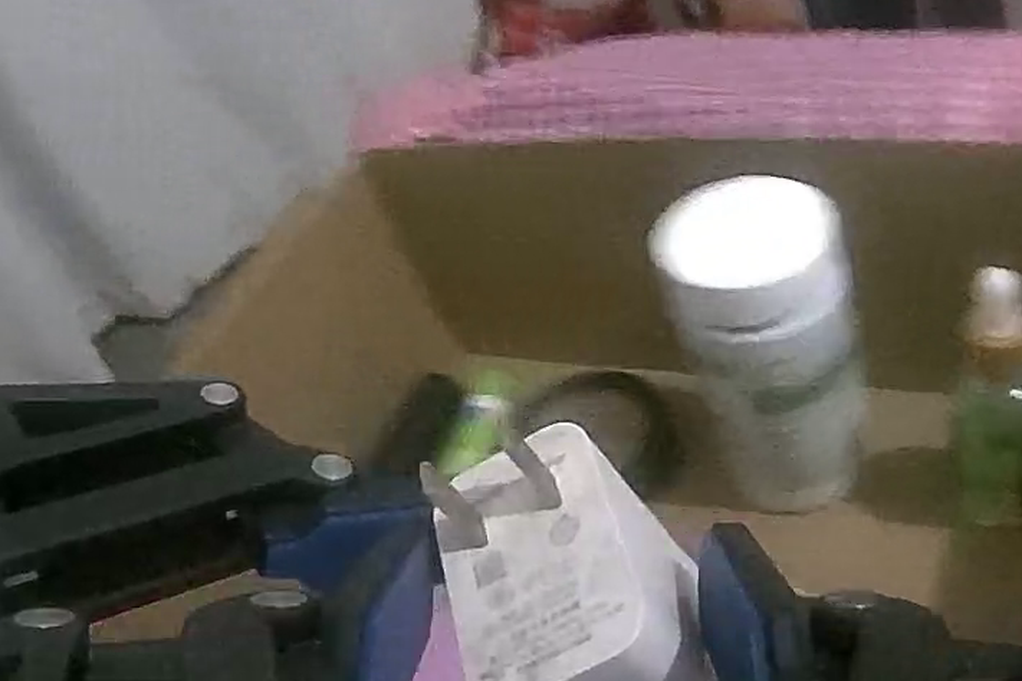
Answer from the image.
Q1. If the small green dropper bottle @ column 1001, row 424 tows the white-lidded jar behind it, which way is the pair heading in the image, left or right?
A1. right

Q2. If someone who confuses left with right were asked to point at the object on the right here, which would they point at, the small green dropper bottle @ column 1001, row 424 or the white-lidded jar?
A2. the white-lidded jar

